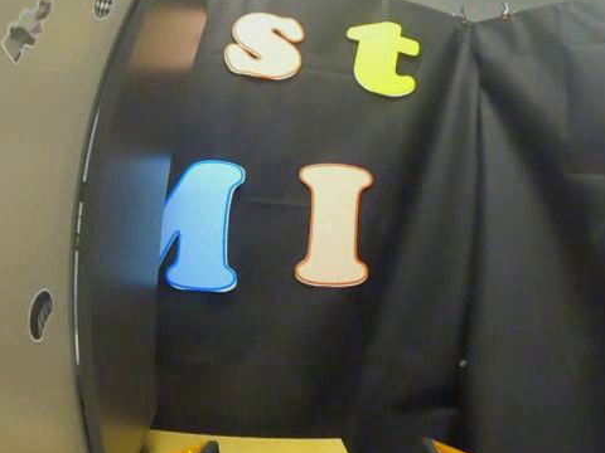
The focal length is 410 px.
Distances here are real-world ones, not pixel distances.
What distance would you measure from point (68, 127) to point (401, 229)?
0.75 metres

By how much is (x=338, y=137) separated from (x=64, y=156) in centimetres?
68.9

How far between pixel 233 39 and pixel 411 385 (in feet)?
3.34

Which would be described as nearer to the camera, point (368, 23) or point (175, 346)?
point (175, 346)

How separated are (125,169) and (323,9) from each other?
2.837ft

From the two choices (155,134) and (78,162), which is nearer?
(78,162)

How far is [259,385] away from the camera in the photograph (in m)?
0.79

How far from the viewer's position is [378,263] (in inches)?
34.27

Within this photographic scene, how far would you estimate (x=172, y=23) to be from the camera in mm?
426

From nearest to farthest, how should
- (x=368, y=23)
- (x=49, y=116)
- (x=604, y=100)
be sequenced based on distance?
(x=49, y=116), (x=604, y=100), (x=368, y=23)

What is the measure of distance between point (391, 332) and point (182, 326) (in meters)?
0.46

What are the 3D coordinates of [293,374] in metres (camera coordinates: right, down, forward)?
(-0.023, 0.360, 0.808)

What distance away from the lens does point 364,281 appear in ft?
2.82

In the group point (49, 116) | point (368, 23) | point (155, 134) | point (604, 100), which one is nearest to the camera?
point (49, 116)

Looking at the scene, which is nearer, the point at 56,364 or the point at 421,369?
the point at 56,364

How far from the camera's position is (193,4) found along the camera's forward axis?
1.671 feet

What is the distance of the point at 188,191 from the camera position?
782mm

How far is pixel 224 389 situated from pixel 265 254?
1.105 feet

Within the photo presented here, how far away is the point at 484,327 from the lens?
0.76m

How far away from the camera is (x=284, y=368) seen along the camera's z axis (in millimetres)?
805

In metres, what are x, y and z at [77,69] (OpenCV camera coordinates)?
(-0.178, -0.149, 0.263)

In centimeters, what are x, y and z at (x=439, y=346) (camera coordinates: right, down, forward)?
(30.4, 29.7, 81.2)

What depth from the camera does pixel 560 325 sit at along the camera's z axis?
24.56 inches
